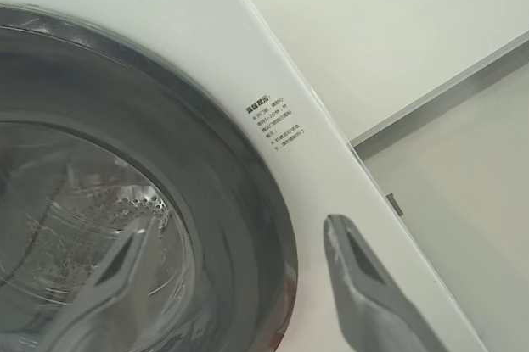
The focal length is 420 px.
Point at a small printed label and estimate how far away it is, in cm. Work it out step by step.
Position in the image: (269, 112)
Endpoints: (260, 98), (291, 142)
Span in pixels = sqrt((291 - 260)**2 + (142 - 98)**2) = 54 px
True span ~ 4.8 cm
Depth = focal length * true span / span in pixels = 420 * 4.8 / 54 = 37.3 cm
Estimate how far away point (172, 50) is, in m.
0.338
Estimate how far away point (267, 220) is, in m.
0.387
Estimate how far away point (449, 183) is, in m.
0.915
